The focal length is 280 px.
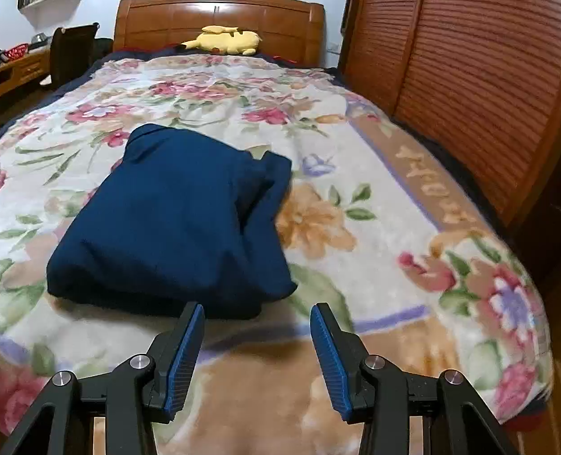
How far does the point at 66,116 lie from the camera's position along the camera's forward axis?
590 millimetres

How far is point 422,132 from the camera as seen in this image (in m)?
0.769

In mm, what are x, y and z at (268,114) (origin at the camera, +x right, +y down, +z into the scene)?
(-26, -292, 677)

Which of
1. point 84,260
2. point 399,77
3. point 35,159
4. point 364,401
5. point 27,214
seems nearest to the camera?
point 364,401

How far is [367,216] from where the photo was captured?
40.6cm

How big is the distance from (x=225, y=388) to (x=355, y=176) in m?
0.415

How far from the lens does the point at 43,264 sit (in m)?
0.239

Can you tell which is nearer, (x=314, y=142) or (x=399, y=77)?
(x=314, y=142)

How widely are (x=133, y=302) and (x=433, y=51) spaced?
99.4cm

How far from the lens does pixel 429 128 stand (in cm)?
73.7

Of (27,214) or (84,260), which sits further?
(27,214)

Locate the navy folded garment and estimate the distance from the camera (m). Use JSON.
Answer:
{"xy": [174, 221], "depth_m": 0.230}

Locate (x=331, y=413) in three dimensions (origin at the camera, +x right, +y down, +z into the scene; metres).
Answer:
(0.045, 0.149, 0.184)

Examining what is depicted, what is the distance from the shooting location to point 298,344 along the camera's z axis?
231 mm

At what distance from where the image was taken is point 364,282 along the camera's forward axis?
0.304m

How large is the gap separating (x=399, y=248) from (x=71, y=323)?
398mm

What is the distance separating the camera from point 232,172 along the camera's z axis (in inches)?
12.22
